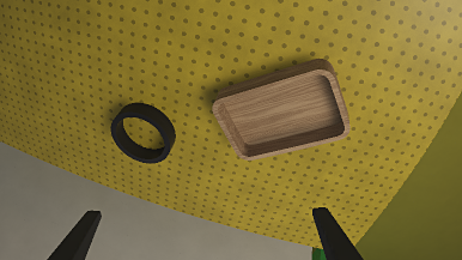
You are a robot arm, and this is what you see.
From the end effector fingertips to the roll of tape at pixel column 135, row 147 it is 38 centimetres.
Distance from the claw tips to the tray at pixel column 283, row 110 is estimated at 29 centimetres.
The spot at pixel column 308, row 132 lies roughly 30 centimetres from the fingertips.
